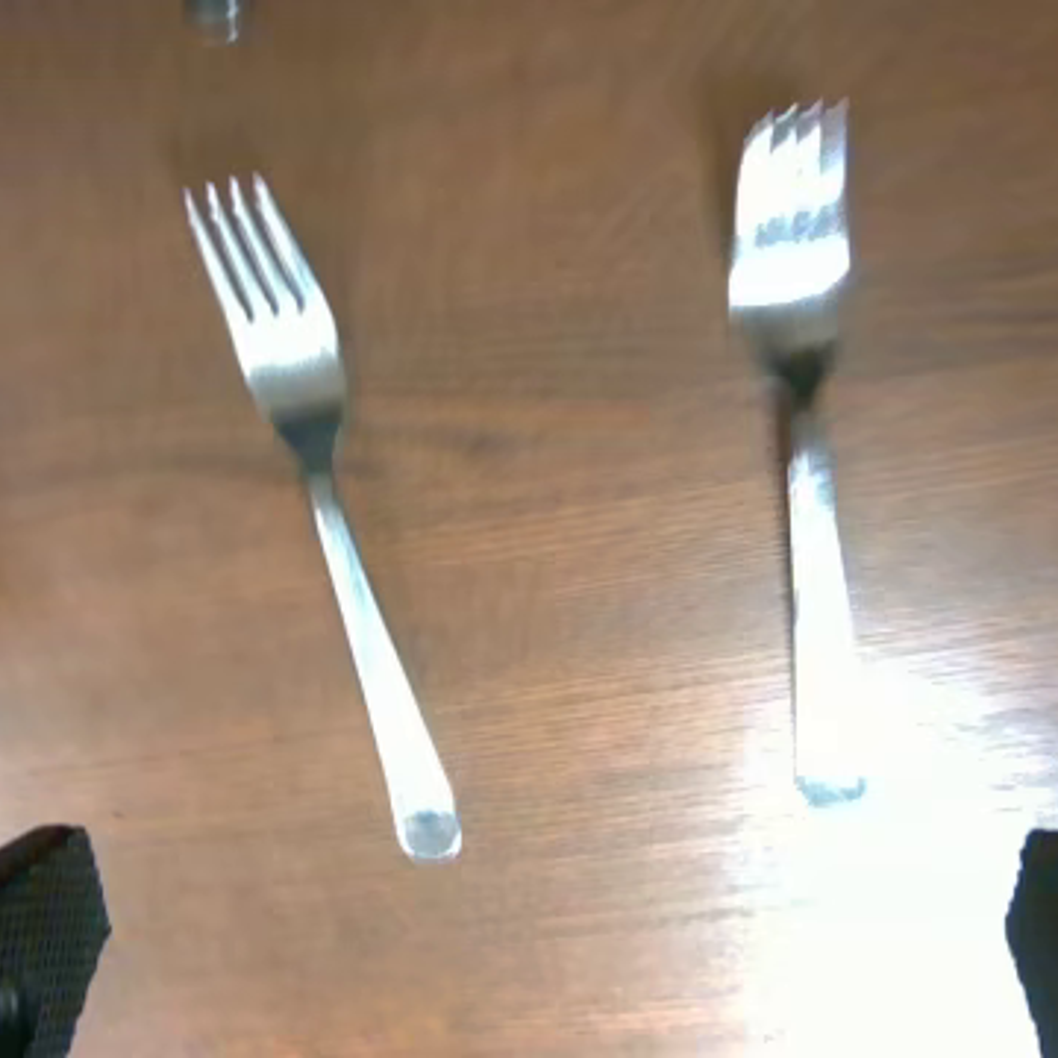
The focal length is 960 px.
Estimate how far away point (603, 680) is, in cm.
27.2
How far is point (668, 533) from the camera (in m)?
0.262
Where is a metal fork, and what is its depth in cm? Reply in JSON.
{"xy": [283, 336], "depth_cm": 25.0}
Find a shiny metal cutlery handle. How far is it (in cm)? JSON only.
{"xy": [409, 753], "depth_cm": 27.8}
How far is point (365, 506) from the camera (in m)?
0.261
